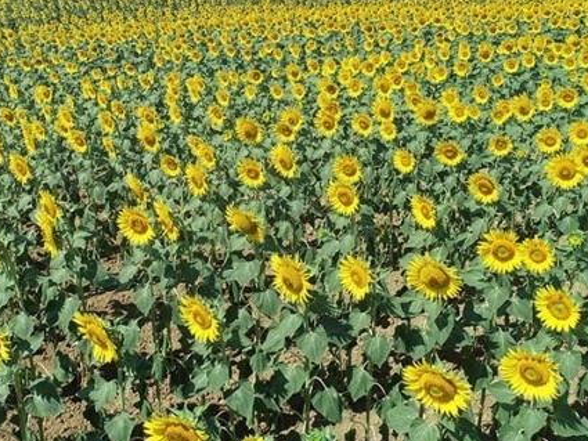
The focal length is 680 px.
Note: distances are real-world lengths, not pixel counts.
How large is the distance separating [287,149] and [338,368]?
1661 millimetres

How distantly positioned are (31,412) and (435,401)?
1.82 m

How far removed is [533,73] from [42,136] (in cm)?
651

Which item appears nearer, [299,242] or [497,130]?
[299,242]

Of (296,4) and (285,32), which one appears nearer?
(285,32)

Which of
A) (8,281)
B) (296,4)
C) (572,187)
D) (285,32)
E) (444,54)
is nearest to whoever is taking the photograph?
(8,281)

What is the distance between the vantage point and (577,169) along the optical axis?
4965mm

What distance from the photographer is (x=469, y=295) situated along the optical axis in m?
5.22

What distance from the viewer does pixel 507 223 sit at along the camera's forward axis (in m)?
6.11

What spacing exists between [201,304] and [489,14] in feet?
38.9

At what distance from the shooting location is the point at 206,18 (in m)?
15.2

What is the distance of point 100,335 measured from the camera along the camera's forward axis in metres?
2.82

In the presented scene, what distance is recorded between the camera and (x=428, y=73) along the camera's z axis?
29.0 feet

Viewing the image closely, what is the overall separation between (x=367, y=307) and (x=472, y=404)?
98 centimetres

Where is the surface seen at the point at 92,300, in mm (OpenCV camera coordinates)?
(-1661, 659, 5536)

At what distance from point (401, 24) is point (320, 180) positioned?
7.06 metres

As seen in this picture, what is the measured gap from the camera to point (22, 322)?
11.9 ft

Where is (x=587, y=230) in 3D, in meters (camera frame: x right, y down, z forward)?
(2.32, 0.08, 5.50)

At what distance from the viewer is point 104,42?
12.3 m

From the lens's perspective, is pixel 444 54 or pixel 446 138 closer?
pixel 446 138

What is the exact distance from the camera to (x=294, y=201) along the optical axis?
5.48 m

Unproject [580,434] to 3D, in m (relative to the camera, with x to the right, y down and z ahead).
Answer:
(1.17, 0.88, 2.86)

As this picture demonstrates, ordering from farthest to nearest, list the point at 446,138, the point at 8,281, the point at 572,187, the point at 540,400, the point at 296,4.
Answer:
the point at 296,4 → the point at 446,138 → the point at 572,187 → the point at 8,281 → the point at 540,400
